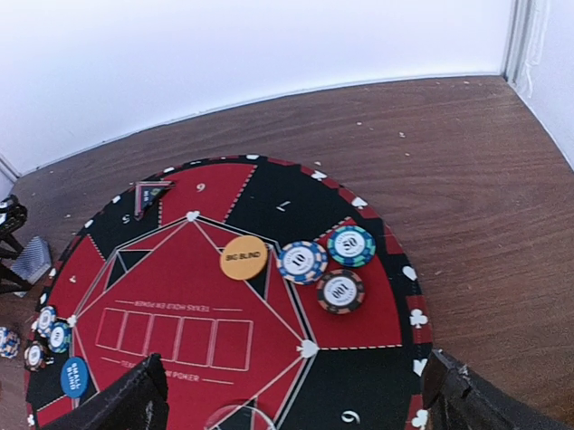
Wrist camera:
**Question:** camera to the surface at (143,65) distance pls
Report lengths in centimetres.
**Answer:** 43.3 cm

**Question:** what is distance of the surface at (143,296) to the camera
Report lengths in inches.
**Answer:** 11.8 in

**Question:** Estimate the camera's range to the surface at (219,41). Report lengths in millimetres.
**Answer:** 409 mm

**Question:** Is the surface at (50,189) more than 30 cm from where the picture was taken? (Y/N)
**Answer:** Y

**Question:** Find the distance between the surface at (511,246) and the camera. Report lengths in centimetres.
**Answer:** 24.0 cm

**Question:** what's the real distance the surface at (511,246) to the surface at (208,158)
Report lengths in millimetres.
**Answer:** 378 mm

